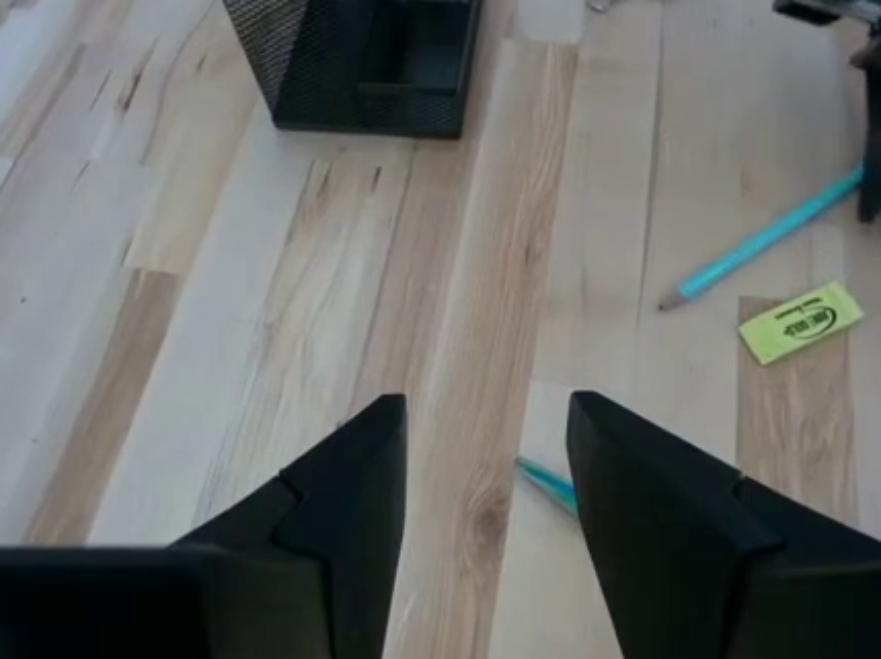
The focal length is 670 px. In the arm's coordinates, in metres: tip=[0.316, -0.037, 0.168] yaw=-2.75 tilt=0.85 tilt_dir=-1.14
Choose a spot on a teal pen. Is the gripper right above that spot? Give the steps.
Teal pen: at (758, 243)
Going straight down, the gripper lands at: (482, 571)
Error right in the image ≈ 0.135 m
Error up in the image ≈ 0.141 m
Image right, in the arm's axes = (cos(yaw), sin(yaw)) = (cos(-2.75), sin(-2.75)) = (-0.924, -0.382)
Image up, in the arm's axes = (-sin(yaw), cos(yaw)) = (0.382, -0.924)
Move = error right · image right + error up · image up = 0.135 · (-0.924, -0.382) + 0.141 · (0.382, -0.924) = (-0.071, -0.182) m
New position = tip + move = (0.316, -0.037) + (-0.071, -0.182) = (0.245, -0.219) m
Length of the move = √((-0.071)² + (-0.182)²) = 0.195 m
Lined up (within 0.02 m)? 0.195 ≥ 0.02, so no
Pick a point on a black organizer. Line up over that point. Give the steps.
Black organizer: at (360, 33)
Going straight down, the gripper lands at: (482, 571)
Error right in the image ≈ -0.051 m
Error up in the image ≈ 0.243 m
Image right, in the arm's axes = (cos(yaw), sin(yaw)) = (cos(-2.75), sin(-2.75)) = (-0.924, -0.382)
Image up, in the arm's axes = (-sin(yaw), cos(yaw)) = (0.382, -0.924)
Move = error right · image right + error up · image up = -0.051 · (-0.924, -0.382) + 0.243 · (0.382, -0.924) = (0.140, -0.205) m
New position = tip + move = (0.316, -0.037) + (0.140, -0.205) = (0.456, -0.242) m
Length of the move = √(0.140² + (-0.205)²) = 0.248 m
Lined up already (within 0.02 m)? 0.248 ≥ 0.02, so no
